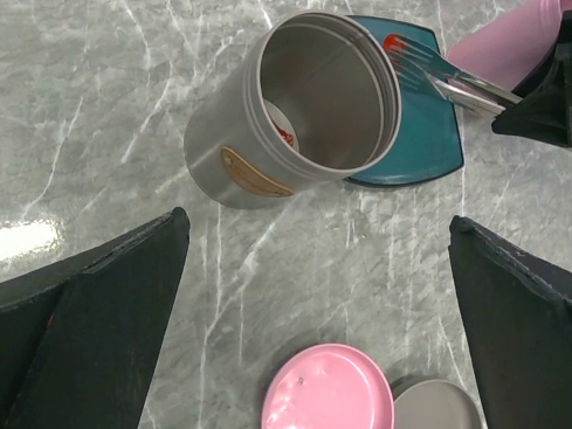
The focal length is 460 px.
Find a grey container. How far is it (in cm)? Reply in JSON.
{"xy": [317, 74], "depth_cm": 35.9}
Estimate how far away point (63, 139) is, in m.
0.335
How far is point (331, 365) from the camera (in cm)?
39.6
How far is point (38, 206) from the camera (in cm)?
31.7
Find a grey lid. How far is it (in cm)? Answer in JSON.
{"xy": [436, 415], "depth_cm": 44.1}
